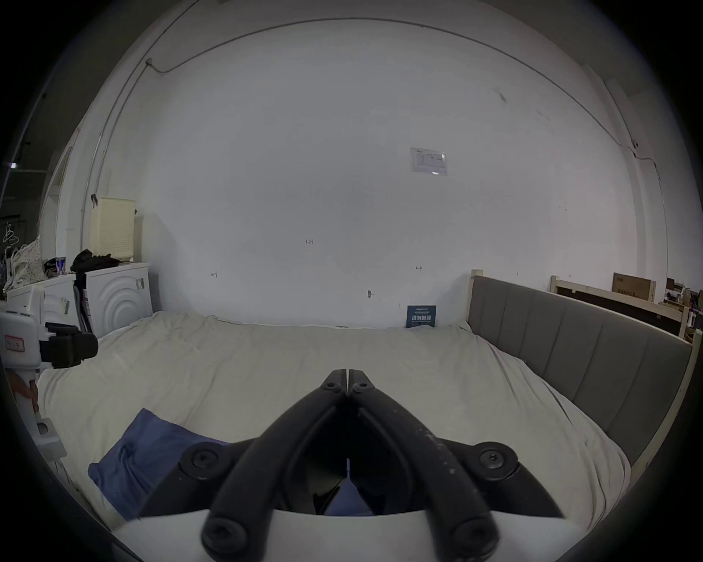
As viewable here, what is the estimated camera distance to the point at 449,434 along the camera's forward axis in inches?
14.44

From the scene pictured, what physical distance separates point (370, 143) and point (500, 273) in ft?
3.75

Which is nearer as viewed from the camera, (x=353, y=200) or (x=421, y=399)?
(x=421, y=399)

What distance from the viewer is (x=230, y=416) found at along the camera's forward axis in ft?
1.28

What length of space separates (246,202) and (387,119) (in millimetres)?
996

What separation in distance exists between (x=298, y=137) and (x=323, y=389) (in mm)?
1345

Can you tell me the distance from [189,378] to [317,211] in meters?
0.99

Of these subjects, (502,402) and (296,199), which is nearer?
(502,402)

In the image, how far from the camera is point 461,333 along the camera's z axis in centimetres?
96.8

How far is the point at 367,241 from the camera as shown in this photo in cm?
111.9

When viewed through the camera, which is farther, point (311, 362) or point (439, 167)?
point (439, 167)

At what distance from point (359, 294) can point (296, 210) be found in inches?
23.38

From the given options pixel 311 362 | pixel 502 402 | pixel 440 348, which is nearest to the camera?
pixel 502 402

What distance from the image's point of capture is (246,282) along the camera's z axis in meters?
1.16

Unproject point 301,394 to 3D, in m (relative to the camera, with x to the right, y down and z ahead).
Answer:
(-0.142, 0.323, 0.525)

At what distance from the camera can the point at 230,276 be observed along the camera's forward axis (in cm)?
115.3

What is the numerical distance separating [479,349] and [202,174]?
1889 mm

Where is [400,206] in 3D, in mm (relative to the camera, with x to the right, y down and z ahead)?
(270, -417, 1090)

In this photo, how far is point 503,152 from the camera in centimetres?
100.4

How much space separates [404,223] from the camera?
110.3 centimetres

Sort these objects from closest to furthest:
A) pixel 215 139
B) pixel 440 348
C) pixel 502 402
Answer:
pixel 502 402
pixel 440 348
pixel 215 139

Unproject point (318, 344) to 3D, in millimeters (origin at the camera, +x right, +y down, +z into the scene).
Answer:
(-146, 277, 882)

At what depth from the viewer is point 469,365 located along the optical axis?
64.7cm
